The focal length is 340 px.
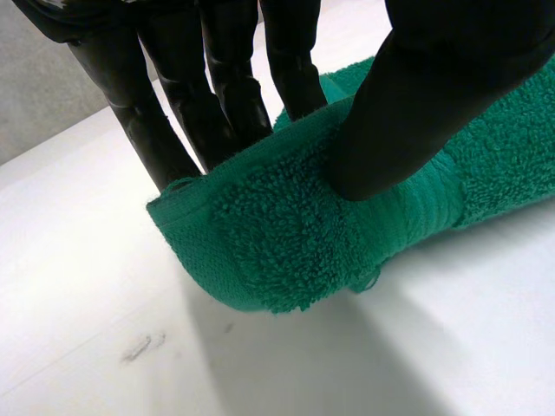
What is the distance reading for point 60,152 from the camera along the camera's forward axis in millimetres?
542

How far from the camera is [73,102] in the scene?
60.2 centimetres

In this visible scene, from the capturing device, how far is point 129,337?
254 mm

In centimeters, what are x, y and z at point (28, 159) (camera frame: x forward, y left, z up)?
(56.7, 42.1, 8.7)

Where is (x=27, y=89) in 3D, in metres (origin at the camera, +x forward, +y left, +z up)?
(0.566, 0.421, 0.204)

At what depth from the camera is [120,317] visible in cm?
27.0

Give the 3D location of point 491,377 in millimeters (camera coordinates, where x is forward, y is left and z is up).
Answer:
(155, -98, -77)

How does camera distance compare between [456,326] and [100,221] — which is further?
[100,221]

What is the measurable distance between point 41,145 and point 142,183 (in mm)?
323

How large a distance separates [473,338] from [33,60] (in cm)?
70.0

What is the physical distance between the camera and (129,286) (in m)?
0.29

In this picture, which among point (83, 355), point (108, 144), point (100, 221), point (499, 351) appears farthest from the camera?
point (108, 144)

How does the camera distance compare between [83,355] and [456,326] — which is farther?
[83,355]

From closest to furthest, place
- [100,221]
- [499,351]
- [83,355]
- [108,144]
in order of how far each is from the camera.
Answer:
[499,351], [83,355], [100,221], [108,144]

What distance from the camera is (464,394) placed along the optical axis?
6.08 inches

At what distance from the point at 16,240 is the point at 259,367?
1.218 feet

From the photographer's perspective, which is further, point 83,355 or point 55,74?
point 55,74

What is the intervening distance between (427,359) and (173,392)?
0.15m

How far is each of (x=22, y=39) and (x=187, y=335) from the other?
0.58 meters

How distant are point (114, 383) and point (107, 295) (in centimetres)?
8.3

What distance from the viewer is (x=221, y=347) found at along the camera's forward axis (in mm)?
218

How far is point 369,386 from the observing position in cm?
16.9

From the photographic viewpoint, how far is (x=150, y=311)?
26.4 centimetres
